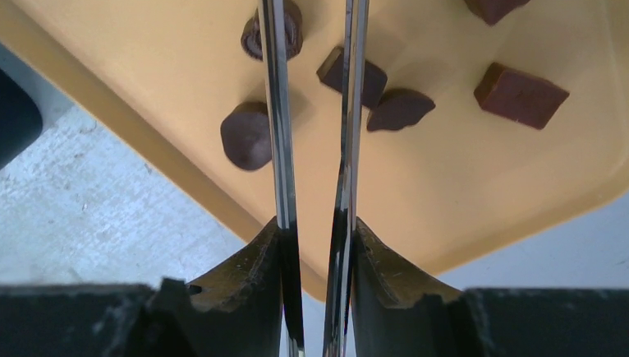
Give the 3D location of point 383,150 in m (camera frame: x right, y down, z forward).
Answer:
(0.038, -0.015, 0.195)

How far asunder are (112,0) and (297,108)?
92 millimetres

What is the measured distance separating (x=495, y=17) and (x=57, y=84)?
0.617 feet

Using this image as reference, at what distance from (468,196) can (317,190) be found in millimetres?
93

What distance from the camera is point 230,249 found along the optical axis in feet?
0.804

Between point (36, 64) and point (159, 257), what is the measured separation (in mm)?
142

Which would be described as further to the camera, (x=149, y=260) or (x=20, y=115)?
(x=149, y=260)

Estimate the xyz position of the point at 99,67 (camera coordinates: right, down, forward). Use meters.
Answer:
(-0.100, -0.052, 0.165)

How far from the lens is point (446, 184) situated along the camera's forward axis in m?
0.210

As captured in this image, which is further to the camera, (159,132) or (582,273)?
(582,273)

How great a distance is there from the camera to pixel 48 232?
0.233m

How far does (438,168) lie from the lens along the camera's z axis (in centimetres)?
20.3

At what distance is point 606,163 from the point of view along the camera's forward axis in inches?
7.90

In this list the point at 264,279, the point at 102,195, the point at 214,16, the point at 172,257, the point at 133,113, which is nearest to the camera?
the point at 264,279

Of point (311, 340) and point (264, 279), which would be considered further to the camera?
point (311, 340)

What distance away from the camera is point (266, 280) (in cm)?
8.8

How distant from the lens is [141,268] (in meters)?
0.256

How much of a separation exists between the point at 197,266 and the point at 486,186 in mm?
202

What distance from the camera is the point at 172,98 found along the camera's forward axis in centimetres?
17.5

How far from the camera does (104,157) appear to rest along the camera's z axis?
198 mm

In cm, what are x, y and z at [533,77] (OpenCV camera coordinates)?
(9.8, -4.5, 15.7)

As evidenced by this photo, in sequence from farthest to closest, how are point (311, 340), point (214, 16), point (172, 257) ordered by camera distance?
1. point (311, 340)
2. point (172, 257)
3. point (214, 16)

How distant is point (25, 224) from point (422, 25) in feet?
0.868
